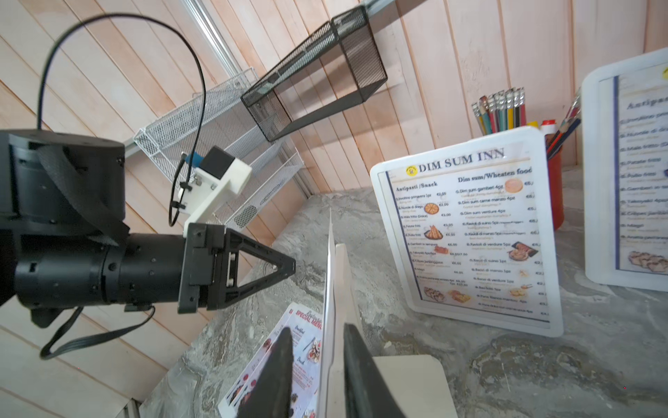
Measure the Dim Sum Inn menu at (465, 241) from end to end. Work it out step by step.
Physical size ≈ 22.1 cm
Opposite edges: (456, 145), (474, 321)
Apparent size = √((474 − 456)² + (321 − 145)²) = 177 px
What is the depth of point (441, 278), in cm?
31.3
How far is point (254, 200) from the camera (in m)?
0.680
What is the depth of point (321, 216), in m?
0.754
